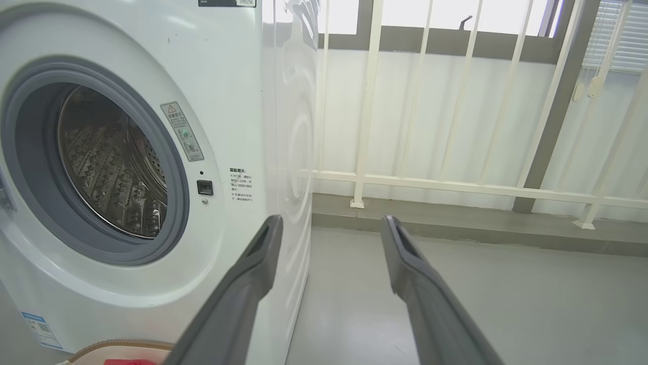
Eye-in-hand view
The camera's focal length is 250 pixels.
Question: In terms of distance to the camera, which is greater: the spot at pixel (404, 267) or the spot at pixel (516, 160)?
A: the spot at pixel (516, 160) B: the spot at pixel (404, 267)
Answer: A

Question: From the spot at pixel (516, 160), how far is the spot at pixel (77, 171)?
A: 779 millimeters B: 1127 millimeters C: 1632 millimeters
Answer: C

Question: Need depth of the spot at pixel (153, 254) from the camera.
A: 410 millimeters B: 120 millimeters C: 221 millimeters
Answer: A

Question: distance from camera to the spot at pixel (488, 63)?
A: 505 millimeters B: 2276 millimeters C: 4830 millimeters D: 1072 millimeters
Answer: D

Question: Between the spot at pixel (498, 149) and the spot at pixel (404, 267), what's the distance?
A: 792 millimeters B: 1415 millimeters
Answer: B

